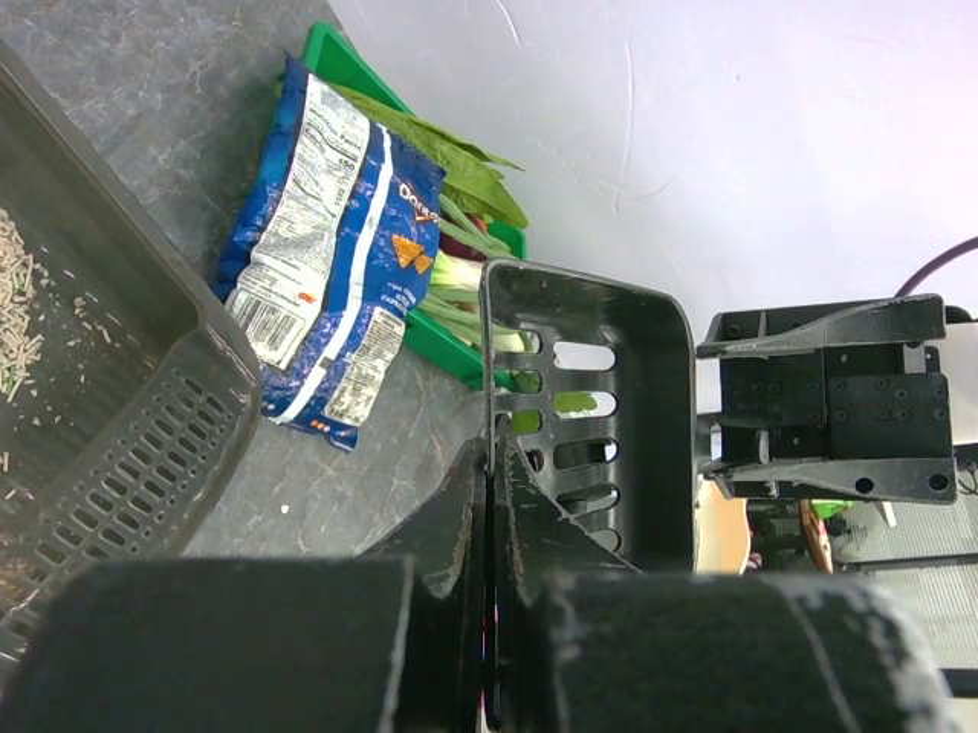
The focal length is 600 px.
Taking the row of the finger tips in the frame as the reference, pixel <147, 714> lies below it.
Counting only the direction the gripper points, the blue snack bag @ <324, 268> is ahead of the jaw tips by 274 mm.
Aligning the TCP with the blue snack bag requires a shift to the left.
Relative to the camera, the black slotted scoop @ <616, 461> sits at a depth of 203 mm.
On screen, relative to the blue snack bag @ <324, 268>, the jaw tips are lower.
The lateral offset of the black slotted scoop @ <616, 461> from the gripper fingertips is 43 mm right.
